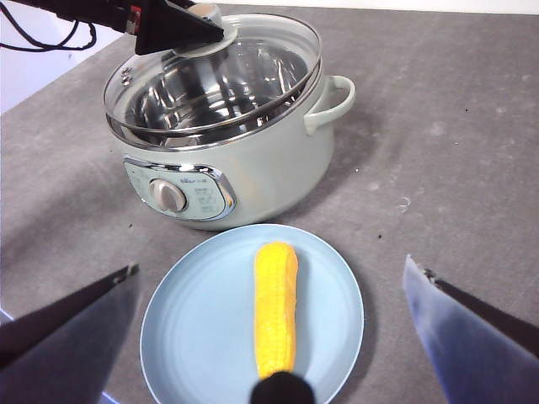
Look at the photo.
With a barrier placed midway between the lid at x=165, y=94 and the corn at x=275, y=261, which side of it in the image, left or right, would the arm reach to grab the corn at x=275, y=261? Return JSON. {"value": "right"}
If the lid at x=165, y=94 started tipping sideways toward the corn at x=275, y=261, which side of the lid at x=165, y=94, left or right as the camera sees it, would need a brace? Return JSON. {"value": "right"}
